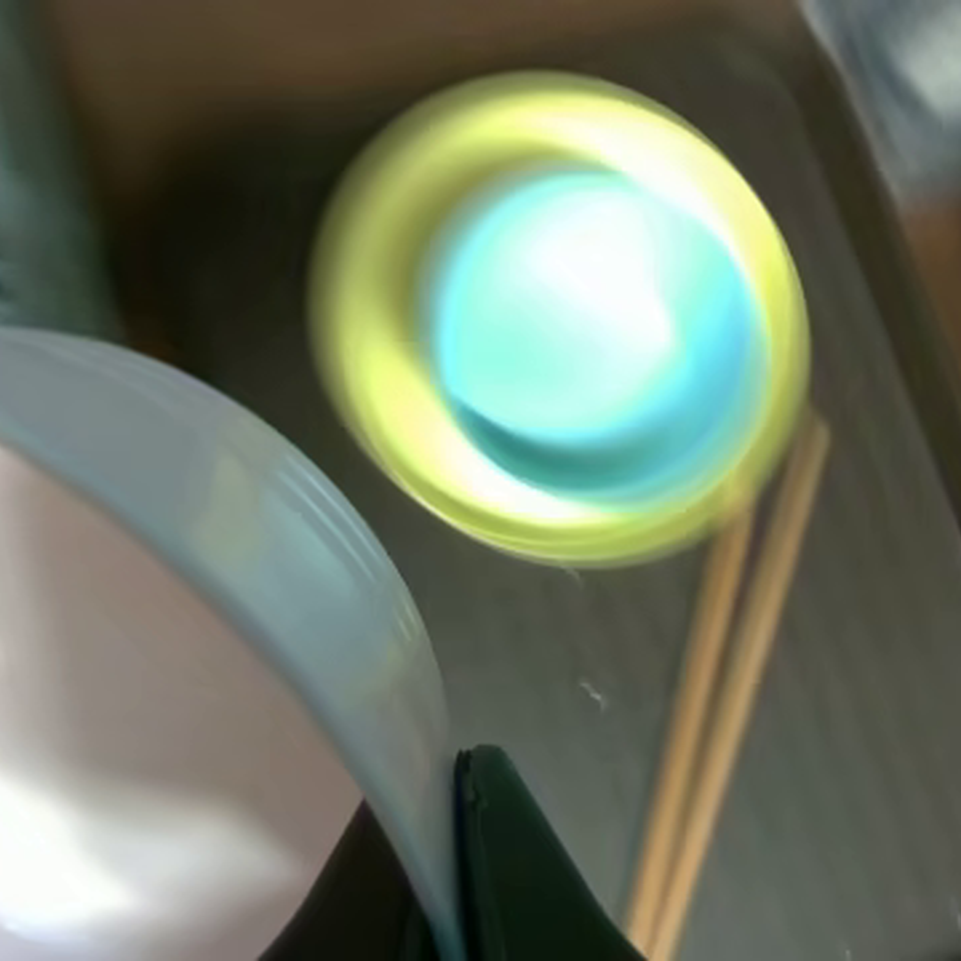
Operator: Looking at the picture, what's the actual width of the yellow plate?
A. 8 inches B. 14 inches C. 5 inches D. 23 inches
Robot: A
